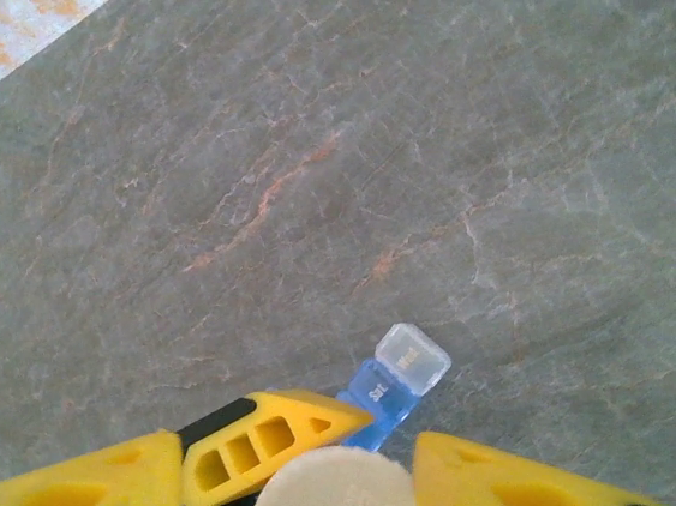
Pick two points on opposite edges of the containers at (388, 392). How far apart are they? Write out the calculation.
Real size ~ 4.0 cm
Edges: (359, 368), (411, 411)
Apparent size = sqrt((411 - 359)**2 + (411 - 368)**2) = 67 px
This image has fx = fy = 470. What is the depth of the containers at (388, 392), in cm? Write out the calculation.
Depth = focal length * real size / apparent size = 470 * 4.0 / 67 = 28.1 cm
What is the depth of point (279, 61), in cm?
37.6
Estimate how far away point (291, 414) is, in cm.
14.8
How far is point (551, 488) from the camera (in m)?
0.07
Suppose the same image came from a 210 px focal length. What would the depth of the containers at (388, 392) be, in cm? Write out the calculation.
Depth = focal length * real size / apparent size = 210 * 4.0 / 67 = 12.5 cm
